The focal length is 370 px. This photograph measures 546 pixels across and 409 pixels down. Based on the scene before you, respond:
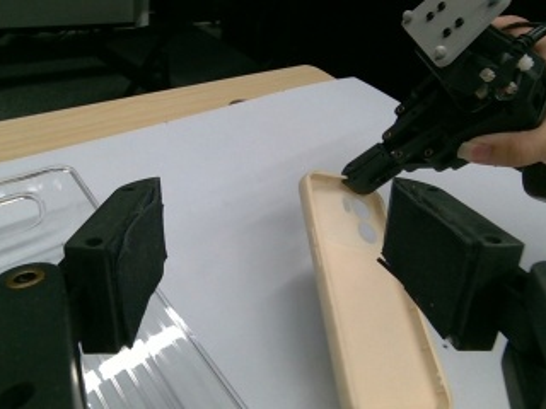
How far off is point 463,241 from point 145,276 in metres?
0.069

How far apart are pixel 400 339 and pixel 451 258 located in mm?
185

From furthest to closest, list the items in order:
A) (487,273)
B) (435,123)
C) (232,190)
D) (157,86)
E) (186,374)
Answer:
(157,86) → (232,190) → (435,123) → (186,374) → (487,273)

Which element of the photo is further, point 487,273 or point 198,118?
point 198,118

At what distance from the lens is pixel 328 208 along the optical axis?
0.275 meters

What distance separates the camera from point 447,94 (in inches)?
9.97

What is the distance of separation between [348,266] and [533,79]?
0.152 m

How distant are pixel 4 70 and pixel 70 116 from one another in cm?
151.7

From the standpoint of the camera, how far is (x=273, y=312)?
0.913 ft

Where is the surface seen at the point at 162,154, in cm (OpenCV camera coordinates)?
(-11.6, -5.3, 38.1)

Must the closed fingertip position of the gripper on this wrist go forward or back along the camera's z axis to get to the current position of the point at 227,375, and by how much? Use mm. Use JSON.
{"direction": "forward", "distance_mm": 122}

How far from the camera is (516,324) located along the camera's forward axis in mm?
72

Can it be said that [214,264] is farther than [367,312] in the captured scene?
Yes

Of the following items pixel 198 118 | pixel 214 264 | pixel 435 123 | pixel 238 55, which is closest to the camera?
pixel 435 123

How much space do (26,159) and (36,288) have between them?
0.325m

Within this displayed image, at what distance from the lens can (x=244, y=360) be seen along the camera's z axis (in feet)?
0.804

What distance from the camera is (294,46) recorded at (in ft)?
4.389

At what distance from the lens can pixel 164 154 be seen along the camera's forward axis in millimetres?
381

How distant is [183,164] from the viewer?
37.7cm

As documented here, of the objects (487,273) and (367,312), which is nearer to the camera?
(487,273)

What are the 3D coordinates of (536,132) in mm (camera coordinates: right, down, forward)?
(156, -43, 227)

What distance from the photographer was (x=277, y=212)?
0.360 metres

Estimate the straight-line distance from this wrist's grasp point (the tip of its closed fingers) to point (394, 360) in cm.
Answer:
16.5

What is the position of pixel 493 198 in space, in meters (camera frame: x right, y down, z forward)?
(0.280, -0.008, 0.486)

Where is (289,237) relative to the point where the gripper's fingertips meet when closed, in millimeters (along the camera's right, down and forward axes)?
(10, 24, 227)

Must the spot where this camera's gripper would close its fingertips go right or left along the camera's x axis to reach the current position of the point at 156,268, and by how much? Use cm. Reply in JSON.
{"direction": "left", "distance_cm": 3.4}
